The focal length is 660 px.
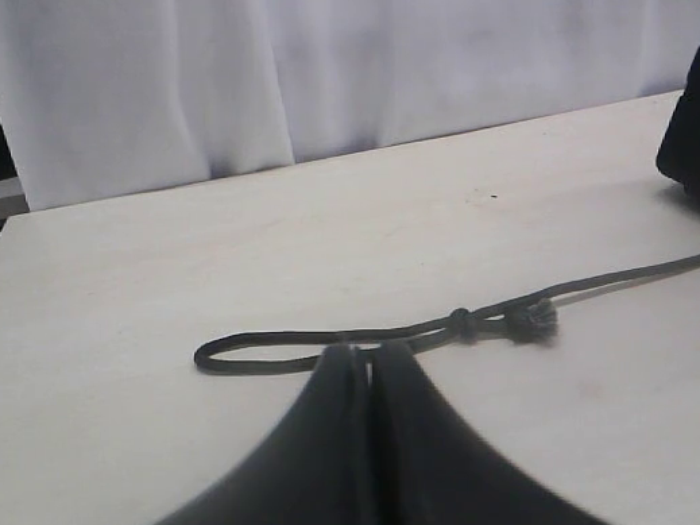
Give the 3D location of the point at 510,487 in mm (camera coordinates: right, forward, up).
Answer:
(17, 71, -24)

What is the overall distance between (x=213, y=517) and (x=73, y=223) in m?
0.590

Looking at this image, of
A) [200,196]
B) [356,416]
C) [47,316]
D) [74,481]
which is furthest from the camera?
[200,196]

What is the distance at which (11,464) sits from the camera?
14.38 inches

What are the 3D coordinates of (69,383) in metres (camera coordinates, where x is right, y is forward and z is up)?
(-0.171, 0.416, -0.074)

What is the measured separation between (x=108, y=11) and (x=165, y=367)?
31.2 cm

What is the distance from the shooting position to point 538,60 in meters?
0.671

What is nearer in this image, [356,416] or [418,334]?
[356,416]

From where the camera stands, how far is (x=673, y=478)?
1.016 ft

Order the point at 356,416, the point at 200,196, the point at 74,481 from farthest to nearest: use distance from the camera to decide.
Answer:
the point at 200,196, the point at 74,481, the point at 356,416

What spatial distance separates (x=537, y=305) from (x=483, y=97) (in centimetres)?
32.1

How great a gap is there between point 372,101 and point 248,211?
6.63 inches

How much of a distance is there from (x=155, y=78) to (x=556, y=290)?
0.384 m

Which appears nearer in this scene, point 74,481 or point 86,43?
point 74,481

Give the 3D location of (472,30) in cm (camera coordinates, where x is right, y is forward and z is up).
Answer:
(11.8, 63.2, 22.3)

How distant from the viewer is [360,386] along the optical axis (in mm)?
99

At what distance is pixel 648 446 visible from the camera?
0.327 meters

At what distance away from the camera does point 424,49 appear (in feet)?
2.064

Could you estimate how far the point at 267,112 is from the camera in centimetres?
61.5

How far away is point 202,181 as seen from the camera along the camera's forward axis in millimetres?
649

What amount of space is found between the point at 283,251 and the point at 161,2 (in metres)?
0.233

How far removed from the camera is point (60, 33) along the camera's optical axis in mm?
550

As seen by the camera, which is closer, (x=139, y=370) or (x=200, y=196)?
(x=139, y=370)
